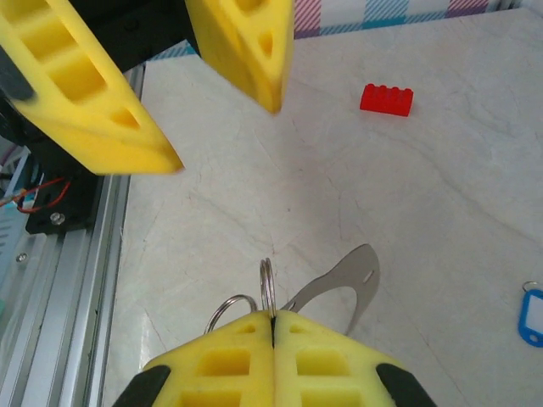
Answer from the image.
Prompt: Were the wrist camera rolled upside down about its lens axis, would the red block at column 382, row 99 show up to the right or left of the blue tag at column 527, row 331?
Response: right

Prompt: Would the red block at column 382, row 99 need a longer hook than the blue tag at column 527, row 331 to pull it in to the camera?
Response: yes

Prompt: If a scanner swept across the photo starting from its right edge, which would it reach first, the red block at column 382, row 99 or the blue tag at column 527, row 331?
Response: the blue tag

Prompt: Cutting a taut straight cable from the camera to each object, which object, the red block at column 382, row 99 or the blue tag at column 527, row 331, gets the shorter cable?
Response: the blue tag

